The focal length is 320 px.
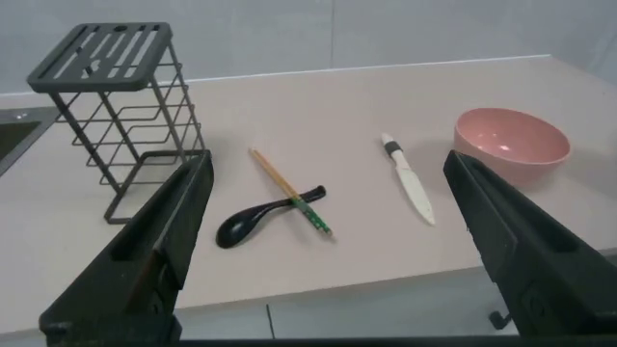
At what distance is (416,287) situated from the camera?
32.7cm

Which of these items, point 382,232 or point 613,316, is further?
point 382,232

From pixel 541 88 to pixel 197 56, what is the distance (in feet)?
2.562

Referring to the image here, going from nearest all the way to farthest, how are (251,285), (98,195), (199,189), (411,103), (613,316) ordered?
(613,316), (199,189), (251,285), (98,195), (411,103)

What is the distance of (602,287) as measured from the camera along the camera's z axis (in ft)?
0.216

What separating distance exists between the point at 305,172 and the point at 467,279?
0.250m

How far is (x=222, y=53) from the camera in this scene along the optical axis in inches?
27.77

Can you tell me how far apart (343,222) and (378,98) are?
36.6cm

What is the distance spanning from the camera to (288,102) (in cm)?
64.6

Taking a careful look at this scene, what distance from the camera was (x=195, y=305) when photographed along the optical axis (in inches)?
12.16

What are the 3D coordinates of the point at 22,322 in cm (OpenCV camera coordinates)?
(-27.1, 14.0, 29.9)

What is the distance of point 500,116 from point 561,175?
126mm

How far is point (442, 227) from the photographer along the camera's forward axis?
1.269 feet

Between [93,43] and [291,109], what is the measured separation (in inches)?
13.82

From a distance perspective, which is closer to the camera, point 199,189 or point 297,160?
point 199,189

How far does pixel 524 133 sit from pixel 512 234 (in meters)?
0.500

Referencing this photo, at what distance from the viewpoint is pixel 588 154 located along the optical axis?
1.711ft

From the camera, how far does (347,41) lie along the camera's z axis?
731mm

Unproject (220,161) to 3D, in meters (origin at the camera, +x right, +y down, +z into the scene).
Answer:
(-0.135, -0.023, 0.492)

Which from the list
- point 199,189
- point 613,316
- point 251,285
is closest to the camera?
point 613,316

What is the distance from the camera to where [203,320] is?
1.019 feet

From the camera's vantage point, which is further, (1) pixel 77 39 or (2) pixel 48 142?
(2) pixel 48 142

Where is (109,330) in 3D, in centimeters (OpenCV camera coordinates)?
(-3.8, 3.0, 6.0)
